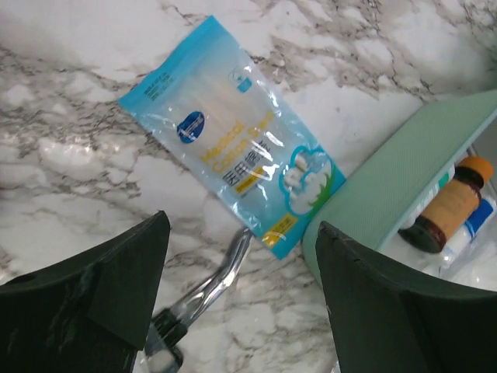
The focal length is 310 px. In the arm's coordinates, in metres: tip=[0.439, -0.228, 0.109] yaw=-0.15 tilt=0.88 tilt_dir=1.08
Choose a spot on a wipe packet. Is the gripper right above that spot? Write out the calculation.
Wipe packet: pixel (207, 104)
Going straight down, the gripper lands at: (197, 208)
Error right in the image: about 0.006 m
Error up in the image: about 0.077 m
Image right, in the arm's axes = (cos(yaw), sin(yaw)) = (cos(-0.15), sin(-0.15)) = (0.989, -0.149)
Image up, in the arm's axes = (-sin(yaw), cos(yaw)) = (0.149, 0.989)
Move = error right * image right + error up * image up = 0.006 * (0.989, -0.149) + 0.077 * (0.149, 0.989) = (0.017, 0.075) m
Goal = tip + move = (0.439, -0.228) + (0.017, 0.075) = (0.456, -0.153) m
Length of the move = sqrt(0.017^2 + 0.075^2) = 0.077 m
Lined up (within 0.02 m)? 0.077 >= 0.02, so no
